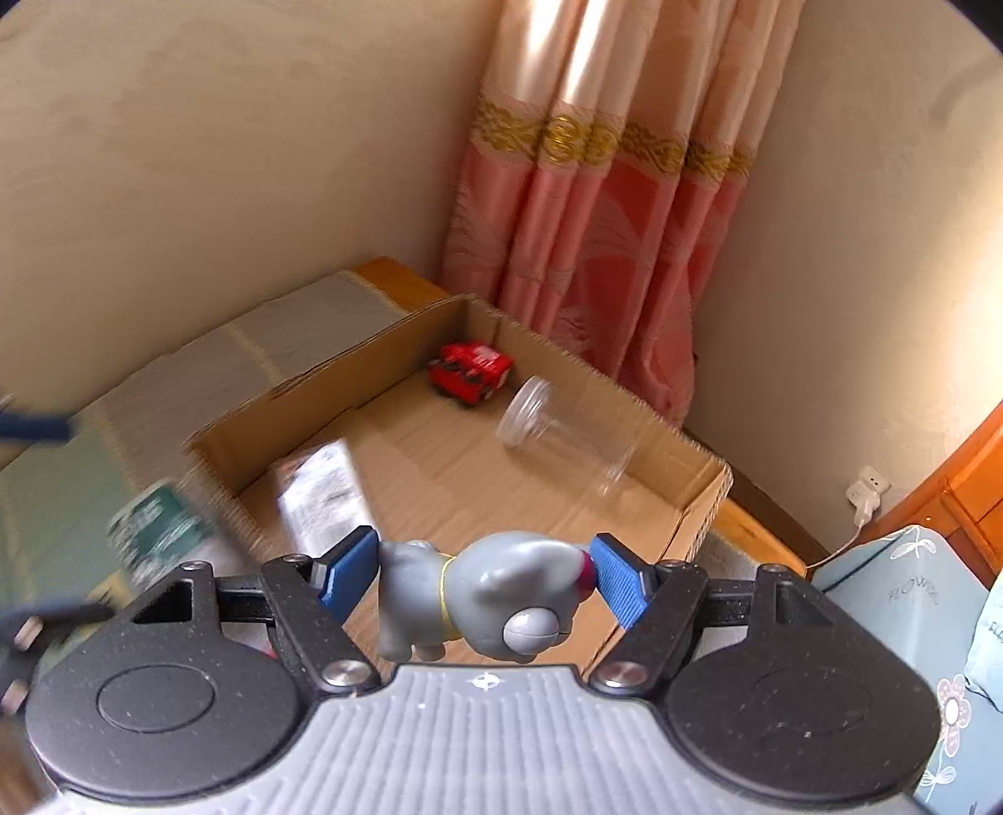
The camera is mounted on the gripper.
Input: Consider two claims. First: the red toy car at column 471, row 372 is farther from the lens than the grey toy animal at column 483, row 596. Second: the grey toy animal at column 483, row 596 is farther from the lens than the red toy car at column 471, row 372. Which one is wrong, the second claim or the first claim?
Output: the second claim
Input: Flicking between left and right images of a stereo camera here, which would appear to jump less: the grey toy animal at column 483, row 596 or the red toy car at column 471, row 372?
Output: the red toy car
